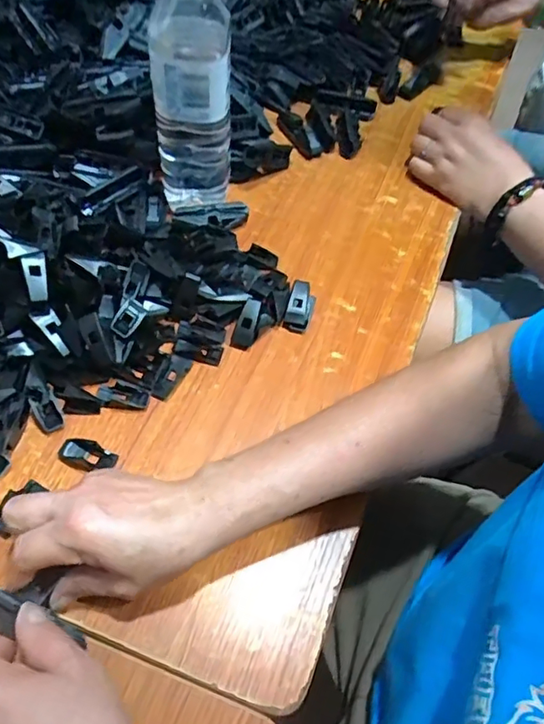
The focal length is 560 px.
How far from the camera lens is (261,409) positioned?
1.489 ft

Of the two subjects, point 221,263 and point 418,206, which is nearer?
point 221,263

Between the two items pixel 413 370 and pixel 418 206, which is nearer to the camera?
pixel 413 370

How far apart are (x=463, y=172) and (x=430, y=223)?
0.201ft

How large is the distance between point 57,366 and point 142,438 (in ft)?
0.289

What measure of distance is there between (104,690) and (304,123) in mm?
595

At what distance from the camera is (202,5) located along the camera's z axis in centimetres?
45.5

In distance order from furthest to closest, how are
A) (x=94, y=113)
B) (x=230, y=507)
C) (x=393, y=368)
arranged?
(x=94, y=113) > (x=393, y=368) > (x=230, y=507)

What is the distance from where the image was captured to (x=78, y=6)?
630 millimetres

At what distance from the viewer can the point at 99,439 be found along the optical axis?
16.64 inches

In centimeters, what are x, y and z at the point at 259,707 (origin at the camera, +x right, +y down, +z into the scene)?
(-0.8, 21.5, 32.5)

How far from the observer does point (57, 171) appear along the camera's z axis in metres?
0.569

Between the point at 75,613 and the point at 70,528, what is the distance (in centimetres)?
8.3

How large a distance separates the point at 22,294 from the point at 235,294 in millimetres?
171

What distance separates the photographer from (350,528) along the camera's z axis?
15.67 inches

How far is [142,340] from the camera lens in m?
0.458

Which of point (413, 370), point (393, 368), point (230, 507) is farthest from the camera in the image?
point (393, 368)

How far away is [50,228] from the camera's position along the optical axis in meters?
0.473

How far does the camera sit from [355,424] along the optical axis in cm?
35.7

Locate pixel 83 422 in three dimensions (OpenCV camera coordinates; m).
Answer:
(-0.147, 0.049, 0.430)

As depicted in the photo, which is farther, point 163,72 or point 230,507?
point 163,72

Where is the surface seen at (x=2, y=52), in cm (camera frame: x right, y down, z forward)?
(-29.0, -32.8, 63.4)

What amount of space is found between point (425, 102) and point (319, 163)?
200 mm
